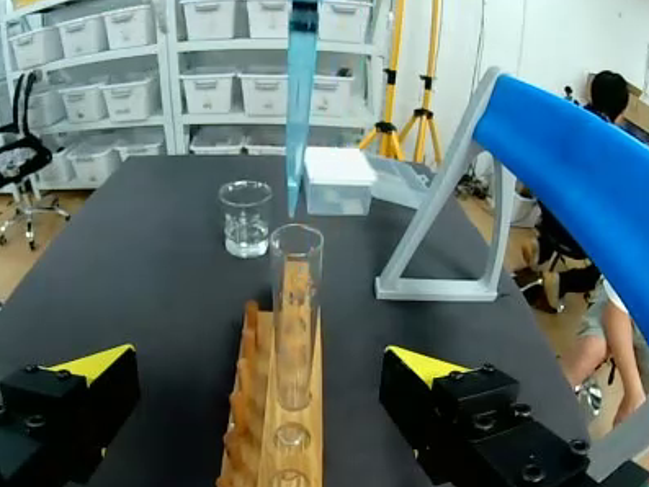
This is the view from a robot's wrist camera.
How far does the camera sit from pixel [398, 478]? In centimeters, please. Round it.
23 centimeters
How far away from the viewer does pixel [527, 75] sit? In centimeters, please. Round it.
219 centimeters
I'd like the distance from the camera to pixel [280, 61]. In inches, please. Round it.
74 inches
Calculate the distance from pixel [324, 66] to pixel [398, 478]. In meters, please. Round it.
2.17 meters
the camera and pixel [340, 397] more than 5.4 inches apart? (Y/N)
Y
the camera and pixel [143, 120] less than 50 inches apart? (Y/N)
N
